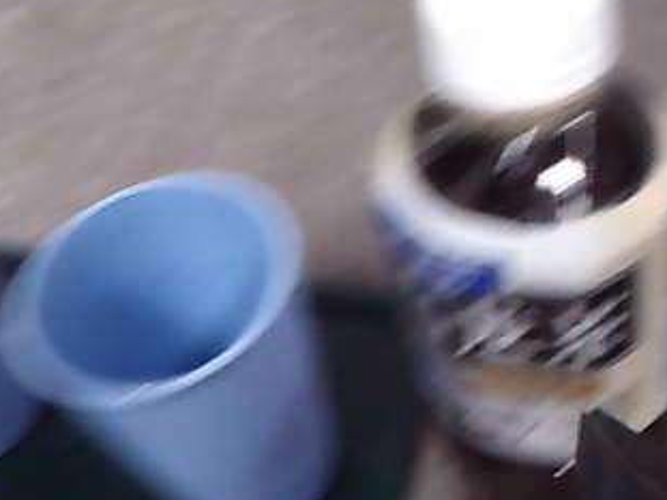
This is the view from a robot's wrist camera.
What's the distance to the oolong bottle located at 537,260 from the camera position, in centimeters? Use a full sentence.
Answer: Relative to the camera, the oolong bottle located at 537,260 sits at a depth of 18.1cm.
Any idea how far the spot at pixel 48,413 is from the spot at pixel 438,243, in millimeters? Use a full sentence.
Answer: The actual distance between the spot at pixel 48,413 and the spot at pixel 438,243 is close to 246mm.
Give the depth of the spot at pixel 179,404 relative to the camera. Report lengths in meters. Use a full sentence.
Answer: In this image, the depth of the spot at pixel 179,404 is roughly 0.253m.
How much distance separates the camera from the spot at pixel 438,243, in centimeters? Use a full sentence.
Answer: The camera sees the spot at pixel 438,243 at a depth of 18.7cm.
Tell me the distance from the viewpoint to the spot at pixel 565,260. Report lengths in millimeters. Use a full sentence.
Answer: The distance from the camera to the spot at pixel 565,260 is 180mm.
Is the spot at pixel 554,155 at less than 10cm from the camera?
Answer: Nope
